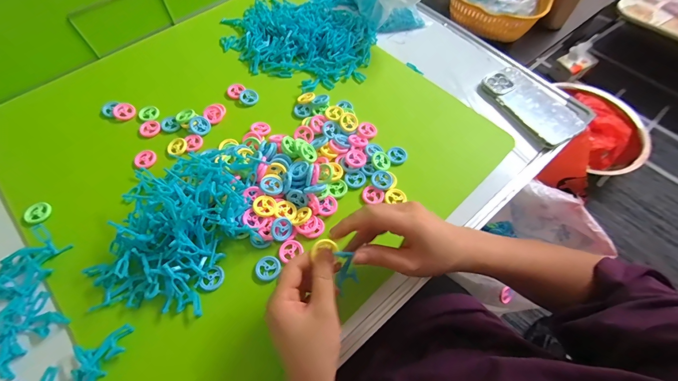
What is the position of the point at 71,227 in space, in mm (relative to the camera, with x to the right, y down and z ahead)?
(-338, 47, 389)

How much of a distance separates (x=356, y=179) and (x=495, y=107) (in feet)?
0.910

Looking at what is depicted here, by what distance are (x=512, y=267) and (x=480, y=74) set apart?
362 millimetres

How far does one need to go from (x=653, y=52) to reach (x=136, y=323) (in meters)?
1.925

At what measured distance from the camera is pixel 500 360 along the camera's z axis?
28.3 centimetres

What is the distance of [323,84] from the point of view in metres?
0.521

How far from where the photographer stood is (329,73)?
523 mm

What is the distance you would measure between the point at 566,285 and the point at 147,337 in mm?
463

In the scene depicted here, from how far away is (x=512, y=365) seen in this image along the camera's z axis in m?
0.273

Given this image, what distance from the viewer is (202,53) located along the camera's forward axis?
54.5 centimetres

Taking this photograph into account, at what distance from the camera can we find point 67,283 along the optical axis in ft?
1.160

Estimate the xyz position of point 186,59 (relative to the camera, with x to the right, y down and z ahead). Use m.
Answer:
(-0.267, -0.229, 0.538)

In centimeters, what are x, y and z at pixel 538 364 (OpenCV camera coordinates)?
(17.1, 14.9, 26.3)

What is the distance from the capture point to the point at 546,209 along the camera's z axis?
1.922 feet

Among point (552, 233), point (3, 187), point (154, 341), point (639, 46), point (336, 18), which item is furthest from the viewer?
point (639, 46)

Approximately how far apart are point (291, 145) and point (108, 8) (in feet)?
1.246

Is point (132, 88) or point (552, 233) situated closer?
point (132, 88)

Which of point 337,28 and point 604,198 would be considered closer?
point 337,28

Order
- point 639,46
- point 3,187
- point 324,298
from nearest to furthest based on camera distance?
point 324,298 < point 3,187 < point 639,46

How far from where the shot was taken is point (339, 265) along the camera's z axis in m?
0.329

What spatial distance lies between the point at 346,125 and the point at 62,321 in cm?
41.7

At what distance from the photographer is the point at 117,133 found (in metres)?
0.460

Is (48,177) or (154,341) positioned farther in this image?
(48,177)
